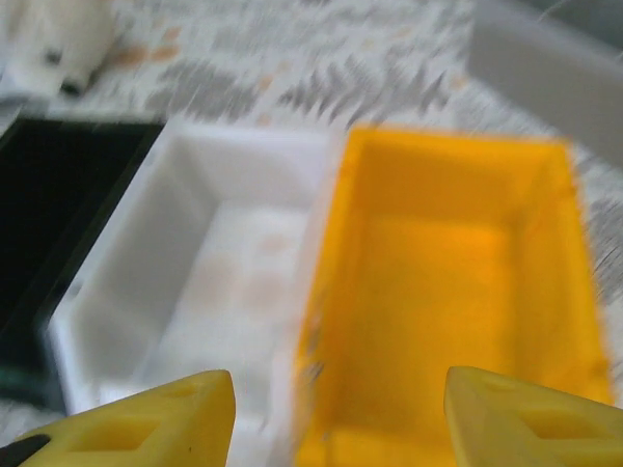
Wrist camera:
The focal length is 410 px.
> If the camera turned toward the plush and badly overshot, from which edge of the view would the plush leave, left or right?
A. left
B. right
B
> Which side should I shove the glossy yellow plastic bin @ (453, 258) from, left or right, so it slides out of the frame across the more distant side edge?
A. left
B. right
B
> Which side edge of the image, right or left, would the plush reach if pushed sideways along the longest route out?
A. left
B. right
B
